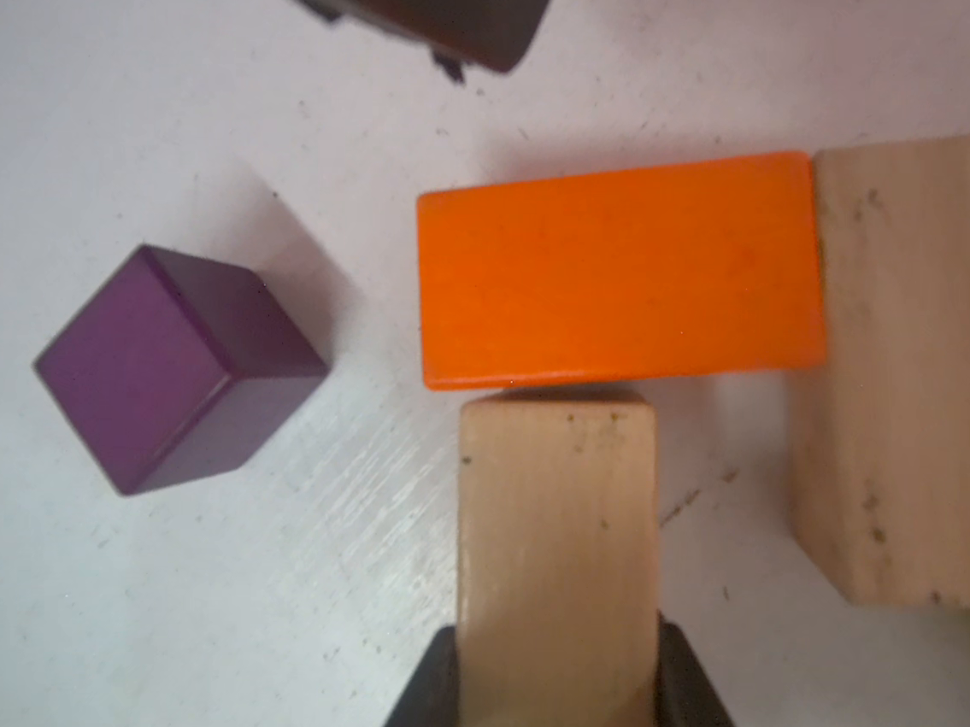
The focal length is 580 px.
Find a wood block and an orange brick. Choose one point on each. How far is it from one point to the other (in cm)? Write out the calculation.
Wood block: pixel (930, 507), depth: about 7.9 cm
Orange brick: pixel (622, 275), depth: about 8.6 cm
Difference across the image: about 5.1 cm
Depth difference = 8.6 - 7.9 = 0.7 cm
Distance = sqrt(difference across the image^2 + depth difference^2) = sqrt(5.1^2 + 0.7^2) = 5.1 cm
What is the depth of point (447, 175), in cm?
11.9
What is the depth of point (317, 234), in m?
0.122
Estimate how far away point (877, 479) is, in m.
0.080
